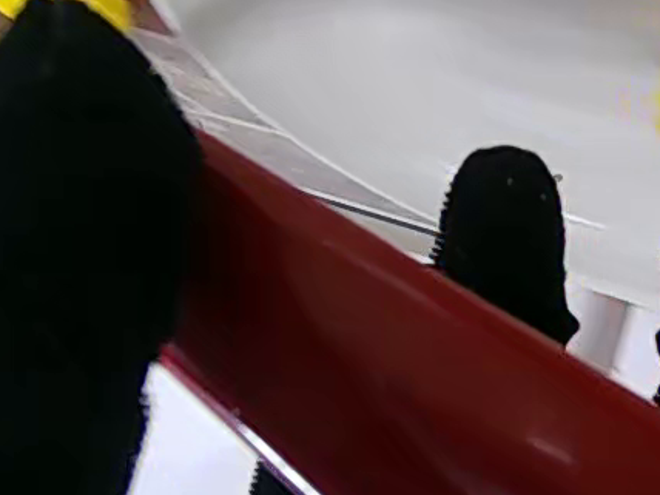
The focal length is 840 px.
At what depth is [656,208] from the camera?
11.37 inches

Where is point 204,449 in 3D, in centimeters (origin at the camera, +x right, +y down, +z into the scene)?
(-8.1, 13.5, 56.9)

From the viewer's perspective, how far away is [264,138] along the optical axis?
443 mm

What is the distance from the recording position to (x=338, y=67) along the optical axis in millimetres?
282

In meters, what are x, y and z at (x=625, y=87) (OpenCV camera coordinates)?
(0.087, -0.047, 0.241)

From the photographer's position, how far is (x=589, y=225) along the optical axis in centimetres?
30.7

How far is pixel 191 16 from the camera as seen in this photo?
25.2 centimetres

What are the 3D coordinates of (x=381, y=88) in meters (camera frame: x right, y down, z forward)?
(0.019, -0.053, 0.288)

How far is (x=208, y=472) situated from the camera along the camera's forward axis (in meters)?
0.56

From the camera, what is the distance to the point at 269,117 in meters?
0.30

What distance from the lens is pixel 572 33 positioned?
0.752 ft

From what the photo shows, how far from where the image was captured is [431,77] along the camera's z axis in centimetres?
27.7
